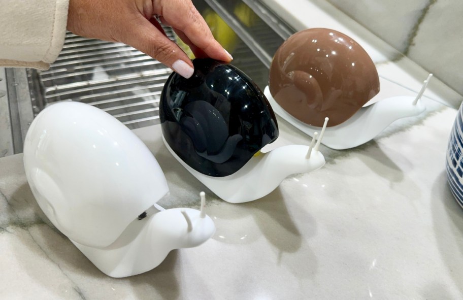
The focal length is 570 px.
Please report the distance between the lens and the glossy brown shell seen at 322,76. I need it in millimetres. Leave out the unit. 553
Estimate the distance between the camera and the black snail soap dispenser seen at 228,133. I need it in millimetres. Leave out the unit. 490
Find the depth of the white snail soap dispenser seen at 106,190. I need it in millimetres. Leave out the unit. 428
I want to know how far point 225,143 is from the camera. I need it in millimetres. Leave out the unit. 494
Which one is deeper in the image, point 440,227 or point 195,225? point 440,227
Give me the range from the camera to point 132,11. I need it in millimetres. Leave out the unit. 489
